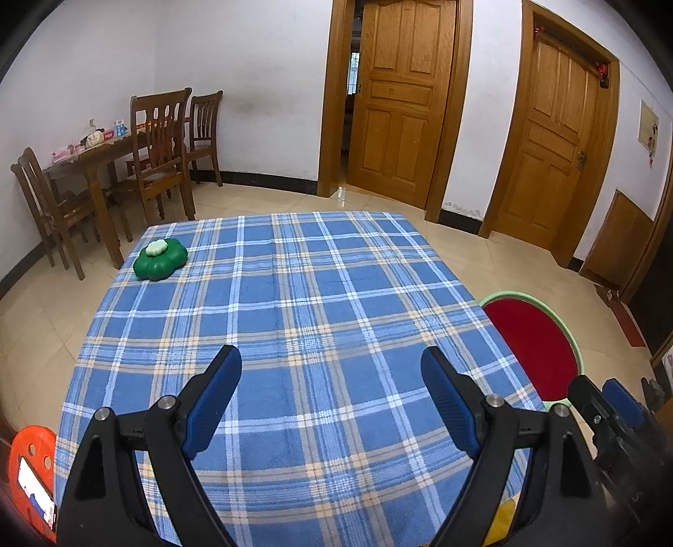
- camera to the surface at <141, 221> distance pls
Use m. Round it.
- About 1.65 m from the camera.
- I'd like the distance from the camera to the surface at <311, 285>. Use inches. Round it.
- The surface at <311, 285> sits about 14 in away.
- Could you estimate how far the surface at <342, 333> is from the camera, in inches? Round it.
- It's about 11 in away.
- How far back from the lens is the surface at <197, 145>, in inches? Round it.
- 81 in, roughly.
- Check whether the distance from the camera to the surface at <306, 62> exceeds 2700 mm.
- no
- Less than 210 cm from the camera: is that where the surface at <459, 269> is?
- yes
